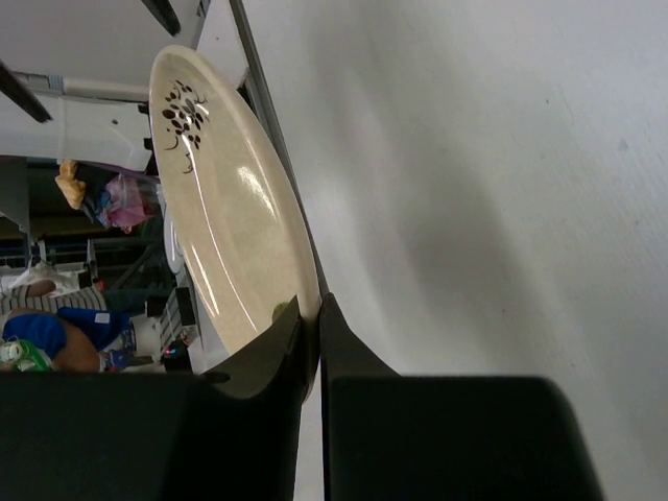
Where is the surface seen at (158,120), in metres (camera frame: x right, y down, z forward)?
(-0.085, -0.066, 0.197)

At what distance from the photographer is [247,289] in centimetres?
20.5

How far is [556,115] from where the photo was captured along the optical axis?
239 millimetres

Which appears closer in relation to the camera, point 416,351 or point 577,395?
point 577,395

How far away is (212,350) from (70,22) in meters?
0.62

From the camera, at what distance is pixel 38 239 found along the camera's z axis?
313.4cm

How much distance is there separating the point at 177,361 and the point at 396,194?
887 mm

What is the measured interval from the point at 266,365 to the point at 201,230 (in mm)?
157

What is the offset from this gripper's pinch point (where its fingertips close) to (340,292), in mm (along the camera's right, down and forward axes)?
(13, 22, 287)

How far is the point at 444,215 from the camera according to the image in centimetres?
31.5

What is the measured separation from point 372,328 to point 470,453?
37.2 centimetres

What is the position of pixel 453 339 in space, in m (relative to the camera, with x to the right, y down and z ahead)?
(0.092, 0.064, 0.317)

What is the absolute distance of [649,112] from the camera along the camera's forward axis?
0.20 meters

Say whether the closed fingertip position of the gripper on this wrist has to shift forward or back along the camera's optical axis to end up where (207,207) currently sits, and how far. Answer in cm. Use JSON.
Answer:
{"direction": "forward", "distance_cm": 6.6}

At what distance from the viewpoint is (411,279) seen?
0.35 meters

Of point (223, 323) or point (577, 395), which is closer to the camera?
point (223, 323)

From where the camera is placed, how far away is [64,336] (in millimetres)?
956

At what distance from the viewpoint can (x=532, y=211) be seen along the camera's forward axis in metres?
0.26

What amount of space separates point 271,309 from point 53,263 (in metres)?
3.60

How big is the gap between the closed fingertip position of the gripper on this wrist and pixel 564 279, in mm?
172

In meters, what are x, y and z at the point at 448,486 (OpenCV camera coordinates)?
(0.008, 0.017, 0.029)

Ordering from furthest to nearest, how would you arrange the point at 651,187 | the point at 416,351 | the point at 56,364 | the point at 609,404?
the point at 56,364
the point at 416,351
the point at 609,404
the point at 651,187

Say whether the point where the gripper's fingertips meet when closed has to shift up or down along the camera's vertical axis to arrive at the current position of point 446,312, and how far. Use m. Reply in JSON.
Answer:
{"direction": "down", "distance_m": 0.027}

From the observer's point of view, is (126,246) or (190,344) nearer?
(190,344)

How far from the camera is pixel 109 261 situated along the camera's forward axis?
329.1cm

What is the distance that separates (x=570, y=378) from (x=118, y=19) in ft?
2.66

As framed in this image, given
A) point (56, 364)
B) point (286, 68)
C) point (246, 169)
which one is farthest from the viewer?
point (56, 364)
